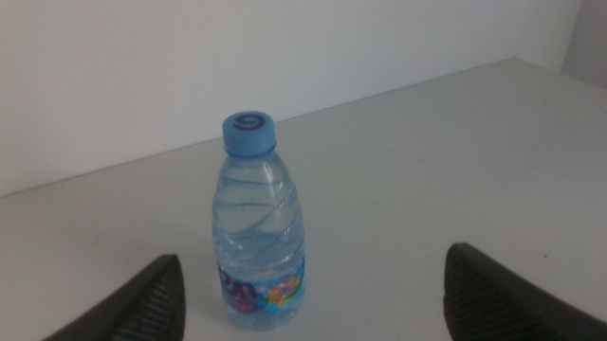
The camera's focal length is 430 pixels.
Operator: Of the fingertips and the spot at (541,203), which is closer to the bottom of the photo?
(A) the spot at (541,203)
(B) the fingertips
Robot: B
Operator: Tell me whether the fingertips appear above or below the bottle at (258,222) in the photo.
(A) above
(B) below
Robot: B
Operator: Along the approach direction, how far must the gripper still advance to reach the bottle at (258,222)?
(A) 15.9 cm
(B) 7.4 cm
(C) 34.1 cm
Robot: A
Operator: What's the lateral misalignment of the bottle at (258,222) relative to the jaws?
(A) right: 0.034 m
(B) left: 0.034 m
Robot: B
